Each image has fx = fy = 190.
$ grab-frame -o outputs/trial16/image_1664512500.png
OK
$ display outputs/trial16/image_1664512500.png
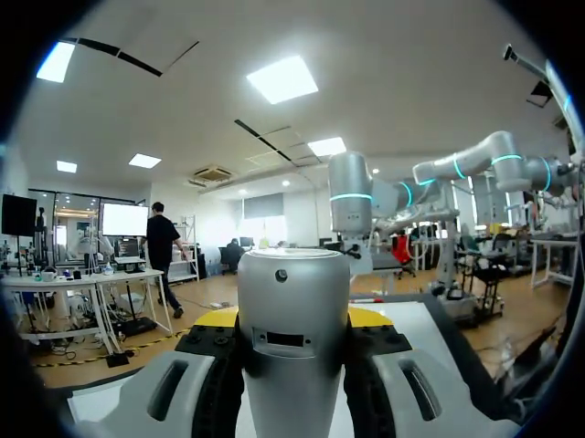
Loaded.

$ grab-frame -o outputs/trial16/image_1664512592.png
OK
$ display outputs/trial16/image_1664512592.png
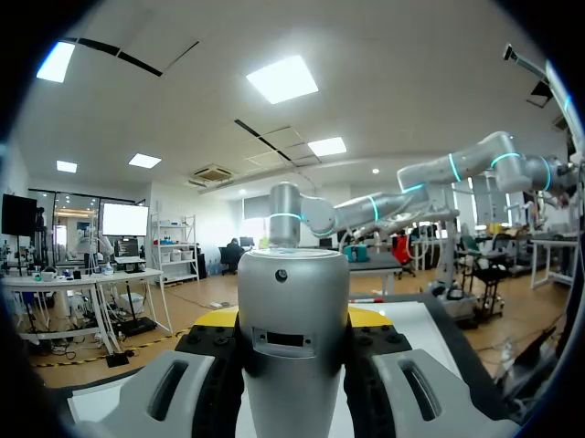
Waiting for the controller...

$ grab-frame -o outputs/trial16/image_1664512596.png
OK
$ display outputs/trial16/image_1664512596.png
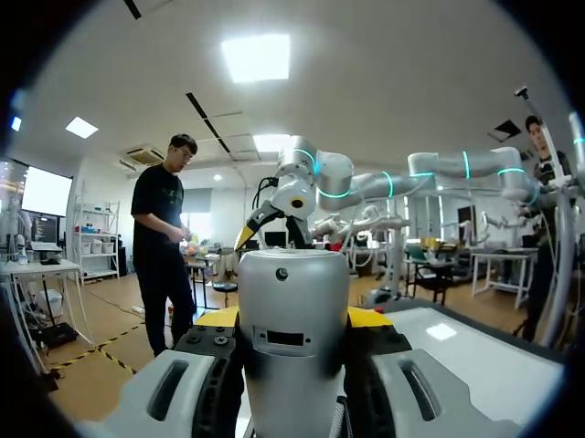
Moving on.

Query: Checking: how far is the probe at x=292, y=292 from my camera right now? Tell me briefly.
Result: From the lens, the probe at x=292, y=292 is about 7cm away.
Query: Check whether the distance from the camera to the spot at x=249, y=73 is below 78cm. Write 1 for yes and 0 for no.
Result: 0
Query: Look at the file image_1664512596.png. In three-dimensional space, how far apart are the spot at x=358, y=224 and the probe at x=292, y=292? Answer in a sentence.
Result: The distance separating the spot at x=358, y=224 and the probe at x=292, y=292 is roughly 151cm.
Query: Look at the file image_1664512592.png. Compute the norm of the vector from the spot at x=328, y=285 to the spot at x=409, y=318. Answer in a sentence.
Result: Measured in 3D, the distance from the spot at x=328, y=285 to the spot at x=409, y=318 is 59cm.
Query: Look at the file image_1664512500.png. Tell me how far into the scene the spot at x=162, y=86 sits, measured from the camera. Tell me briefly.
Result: The camera depth at the spot at x=162, y=86 is 125cm.
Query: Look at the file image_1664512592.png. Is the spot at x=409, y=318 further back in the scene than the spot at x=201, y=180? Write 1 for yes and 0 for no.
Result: 0
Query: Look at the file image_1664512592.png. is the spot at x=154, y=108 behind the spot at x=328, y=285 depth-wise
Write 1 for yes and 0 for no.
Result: 1
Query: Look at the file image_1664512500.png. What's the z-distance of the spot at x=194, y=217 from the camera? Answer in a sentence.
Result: From where the picture was taken, the spot at x=194, y=217 is about 463cm away.
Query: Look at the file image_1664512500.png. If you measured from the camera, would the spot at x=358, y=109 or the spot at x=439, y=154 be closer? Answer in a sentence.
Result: Between the spot at x=358, y=109 and the spot at x=439, y=154, the one more in the foreground is the spot at x=358, y=109.
